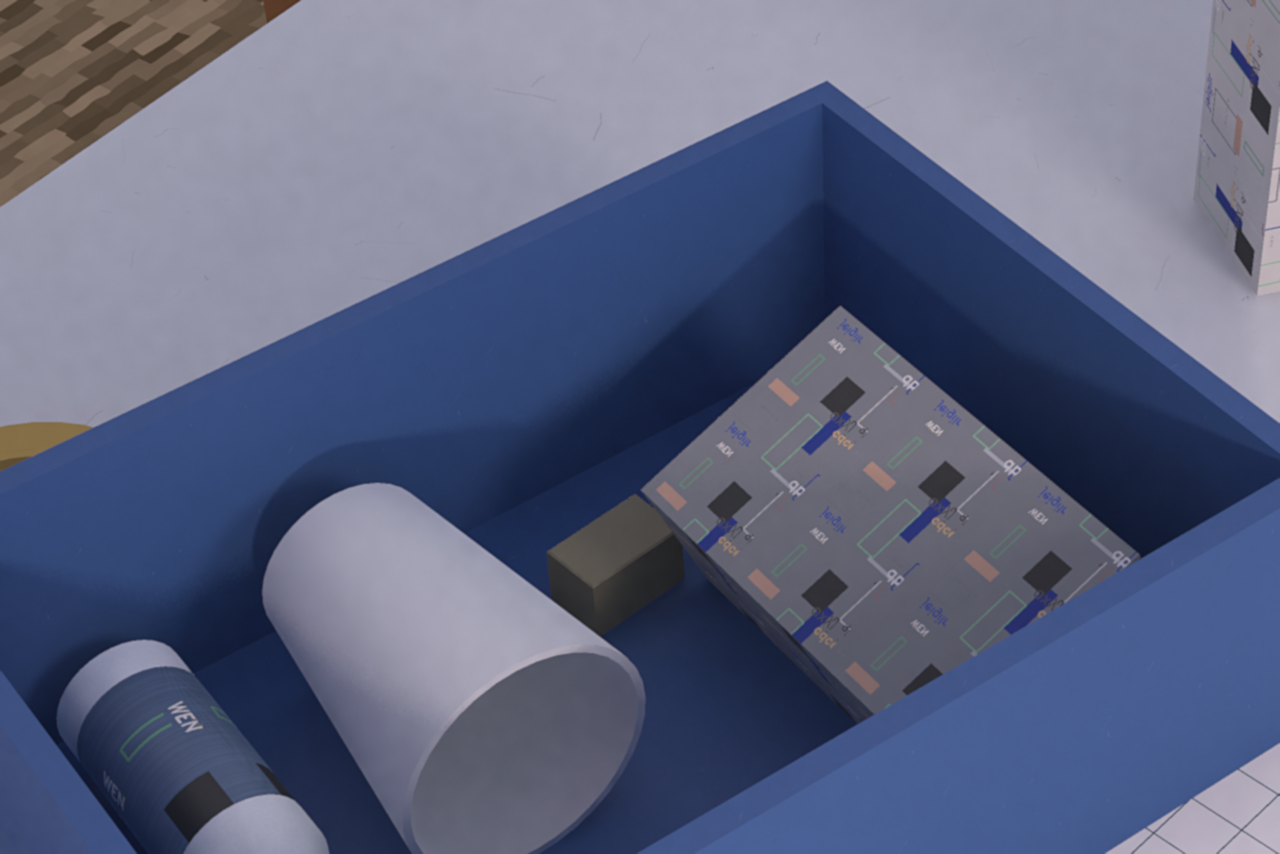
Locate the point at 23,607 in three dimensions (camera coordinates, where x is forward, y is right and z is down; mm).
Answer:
(960, -202, 59)

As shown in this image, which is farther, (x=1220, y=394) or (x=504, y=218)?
(x=504, y=218)

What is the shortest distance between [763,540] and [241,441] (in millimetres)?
177

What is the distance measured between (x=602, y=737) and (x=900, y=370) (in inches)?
6.21

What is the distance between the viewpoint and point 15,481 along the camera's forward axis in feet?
3.054

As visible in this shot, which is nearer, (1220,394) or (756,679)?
(1220,394)

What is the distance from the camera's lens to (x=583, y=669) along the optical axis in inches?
37.89

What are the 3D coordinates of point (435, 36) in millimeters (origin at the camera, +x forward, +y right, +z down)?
(1306, -91, -174)

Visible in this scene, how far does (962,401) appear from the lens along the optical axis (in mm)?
1063

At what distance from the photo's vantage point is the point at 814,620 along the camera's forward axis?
94.3 cm

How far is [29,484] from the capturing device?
93.2 centimetres

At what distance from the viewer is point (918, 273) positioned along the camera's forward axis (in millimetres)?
1050

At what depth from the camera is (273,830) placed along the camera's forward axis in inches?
35.94

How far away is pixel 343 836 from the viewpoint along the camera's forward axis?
968 mm

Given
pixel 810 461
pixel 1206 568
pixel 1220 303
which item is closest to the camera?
pixel 1206 568

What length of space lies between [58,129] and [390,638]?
198.6cm

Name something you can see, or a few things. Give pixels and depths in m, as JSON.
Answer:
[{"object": "box", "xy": [875, 521], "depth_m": 0.954}]

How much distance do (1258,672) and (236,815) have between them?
1.081 ft
